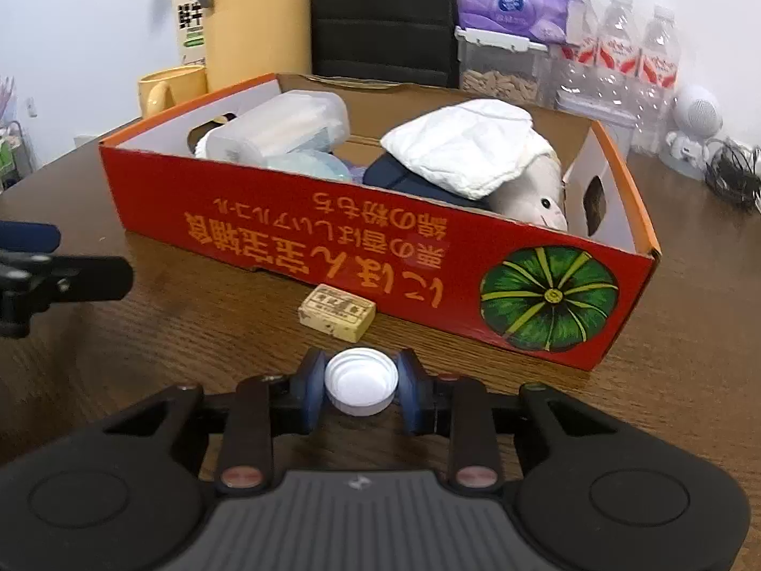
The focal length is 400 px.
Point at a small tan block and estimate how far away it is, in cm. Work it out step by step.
Location: (337, 312)
Edge pixels: (302, 301), (370, 325)
Apparent span = sqrt((370 - 302)**2 + (325 - 301)**2) = 72 px
Real span ~ 3.4 cm
Depth = focal length * real span / apparent span = 400 * 3.4 / 72 = 18.9 cm
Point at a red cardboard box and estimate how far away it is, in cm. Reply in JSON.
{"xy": [339, 233], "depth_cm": 17.9}
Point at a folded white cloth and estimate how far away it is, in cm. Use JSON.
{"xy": [468, 152], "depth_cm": 19.3}
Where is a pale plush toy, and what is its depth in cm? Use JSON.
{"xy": [532, 192], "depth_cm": 21.5}
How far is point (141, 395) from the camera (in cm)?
15.5
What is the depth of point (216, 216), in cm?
20.8
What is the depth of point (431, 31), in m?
0.44
